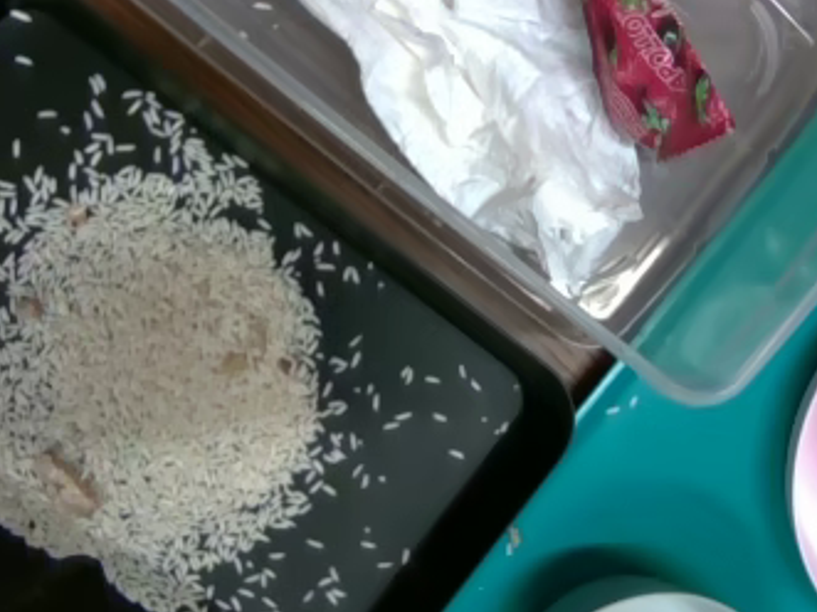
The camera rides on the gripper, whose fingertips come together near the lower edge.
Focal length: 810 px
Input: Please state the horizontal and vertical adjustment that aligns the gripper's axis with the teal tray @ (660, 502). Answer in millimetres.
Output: right by 72, then down by 162
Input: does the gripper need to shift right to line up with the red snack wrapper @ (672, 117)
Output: yes
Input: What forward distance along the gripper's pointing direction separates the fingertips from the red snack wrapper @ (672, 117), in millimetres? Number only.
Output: 220
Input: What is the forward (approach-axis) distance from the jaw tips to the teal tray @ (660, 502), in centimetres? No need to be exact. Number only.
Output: 22
